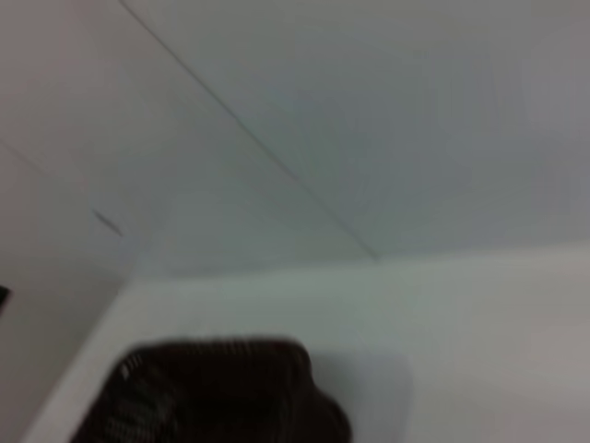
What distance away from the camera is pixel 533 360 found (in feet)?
1.536

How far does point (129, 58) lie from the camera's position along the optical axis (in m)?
0.488

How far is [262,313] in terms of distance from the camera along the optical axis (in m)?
0.740

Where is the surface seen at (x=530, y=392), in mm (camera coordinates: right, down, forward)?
(184, 136, 452)

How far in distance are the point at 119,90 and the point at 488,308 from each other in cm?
40.2

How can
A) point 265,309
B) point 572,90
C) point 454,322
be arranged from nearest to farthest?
point 572,90 < point 454,322 < point 265,309

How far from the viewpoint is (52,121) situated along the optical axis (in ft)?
1.971

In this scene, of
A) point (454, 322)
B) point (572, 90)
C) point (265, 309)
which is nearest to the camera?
point (572, 90)

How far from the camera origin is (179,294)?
888 mm

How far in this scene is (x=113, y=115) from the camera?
0.562m

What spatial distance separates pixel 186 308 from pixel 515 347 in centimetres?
50.9

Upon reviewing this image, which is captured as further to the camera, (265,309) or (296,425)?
(265,309)

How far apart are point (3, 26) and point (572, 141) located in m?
0.487

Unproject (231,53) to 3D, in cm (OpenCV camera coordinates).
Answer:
(-5.5, -13.5, 44.7)

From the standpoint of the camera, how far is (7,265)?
0.953m

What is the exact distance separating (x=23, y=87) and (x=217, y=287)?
1.302ft

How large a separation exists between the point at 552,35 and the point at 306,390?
322 millimetres

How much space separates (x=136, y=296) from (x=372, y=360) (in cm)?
53.2

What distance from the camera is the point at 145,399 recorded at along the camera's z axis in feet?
2.051

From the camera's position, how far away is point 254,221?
64.8cm

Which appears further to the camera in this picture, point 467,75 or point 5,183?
point 5,183

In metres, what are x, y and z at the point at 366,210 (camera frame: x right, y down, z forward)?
(0.066, -0.012, 0.567)

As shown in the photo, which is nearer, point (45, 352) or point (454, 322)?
point (454, 322)
